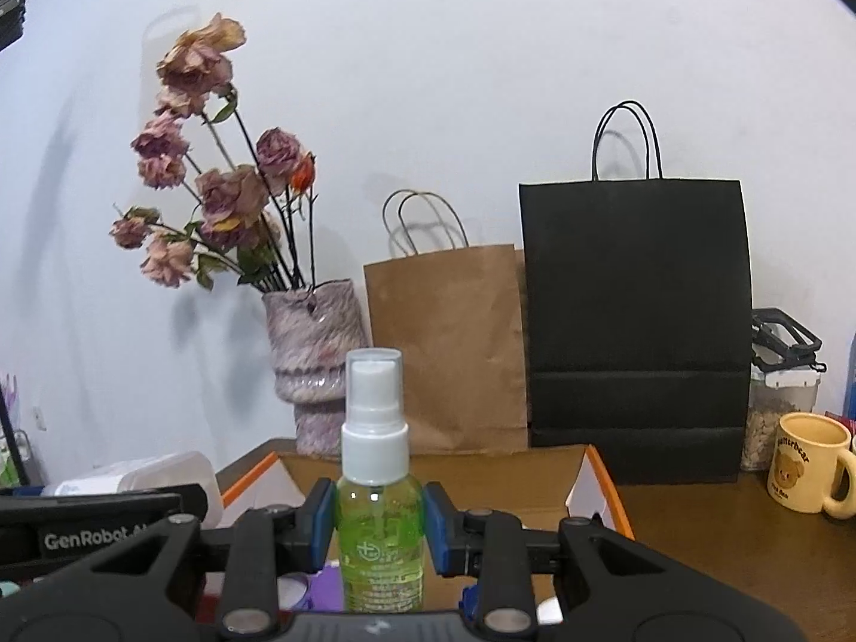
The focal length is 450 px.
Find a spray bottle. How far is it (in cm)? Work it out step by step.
Pixel: (379, 516)
Edges: (340, 480), (415, 480)
Apparent span = 415 - 340 = 75 px
Actual span ≈ 2.3 cm
Distance from the camera = focal length · actual span / apparent span = 450 · 2.3 / 75 = 13.8 cm
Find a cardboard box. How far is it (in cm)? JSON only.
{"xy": [545, 486], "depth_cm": 40.8}
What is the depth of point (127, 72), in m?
0.703
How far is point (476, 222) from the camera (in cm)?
53.9
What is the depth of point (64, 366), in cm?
106.5
